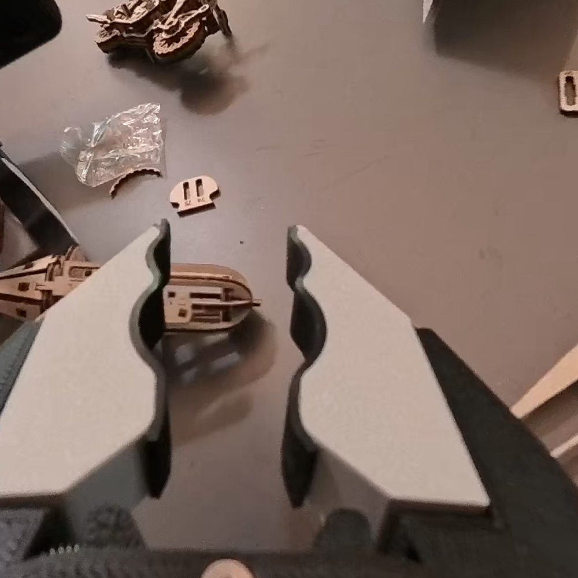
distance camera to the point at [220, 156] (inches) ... 10.4
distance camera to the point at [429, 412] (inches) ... 3.1
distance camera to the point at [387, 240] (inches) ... 8.7
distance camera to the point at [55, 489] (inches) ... 2.4
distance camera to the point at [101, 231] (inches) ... 9.8
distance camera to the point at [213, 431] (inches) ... 7.4
